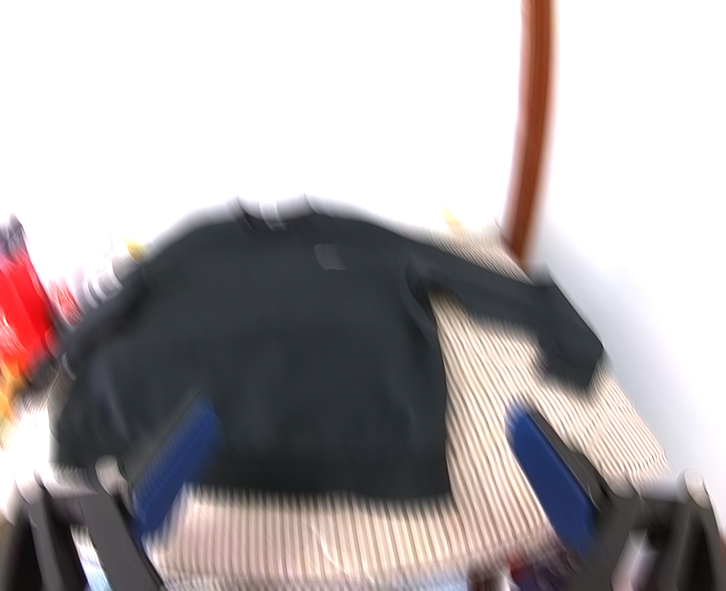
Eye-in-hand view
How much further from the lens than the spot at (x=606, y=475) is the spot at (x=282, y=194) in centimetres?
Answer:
66.6 centimetres
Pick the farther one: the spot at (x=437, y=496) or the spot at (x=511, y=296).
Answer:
the spot at (x=511, y=296)
